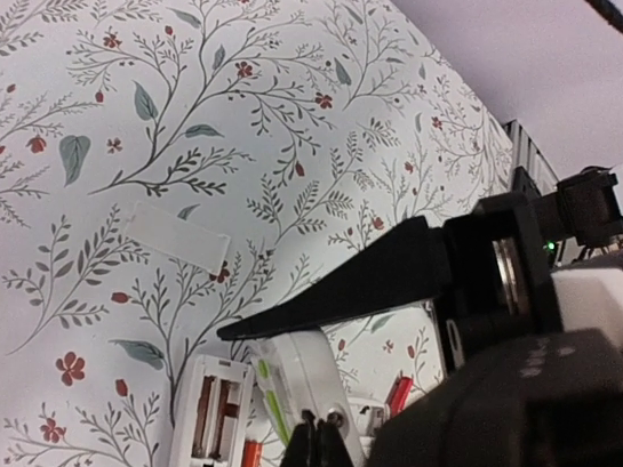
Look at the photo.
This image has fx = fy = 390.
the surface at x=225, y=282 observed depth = 23.3 centimeters
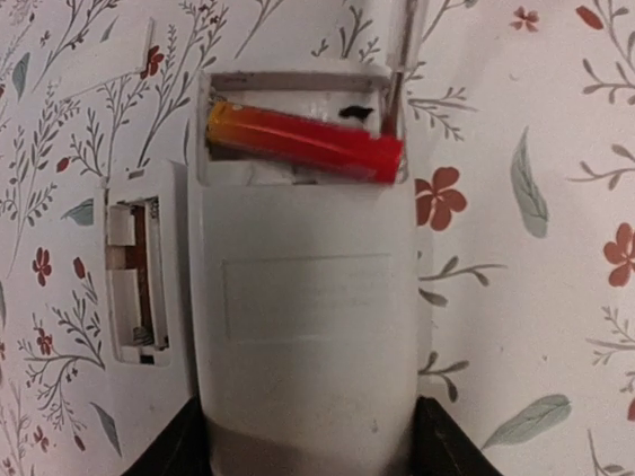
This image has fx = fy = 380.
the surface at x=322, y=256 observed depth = 8.6 centimeters
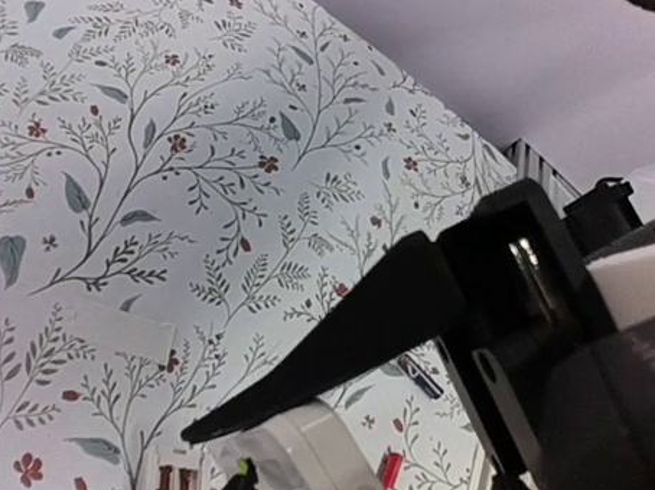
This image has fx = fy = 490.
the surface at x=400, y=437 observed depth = 33.1 centimeters
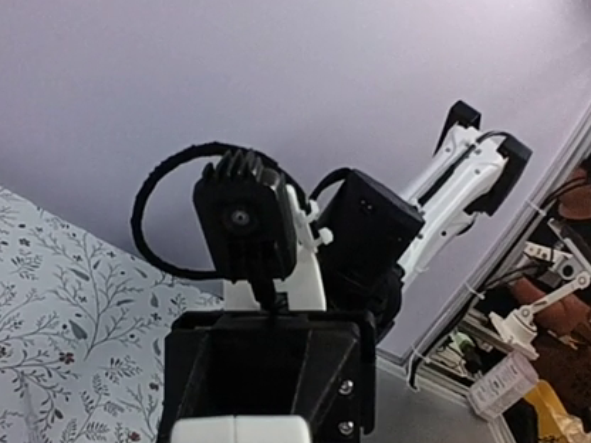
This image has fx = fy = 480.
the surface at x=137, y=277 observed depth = 66.6 centimeters
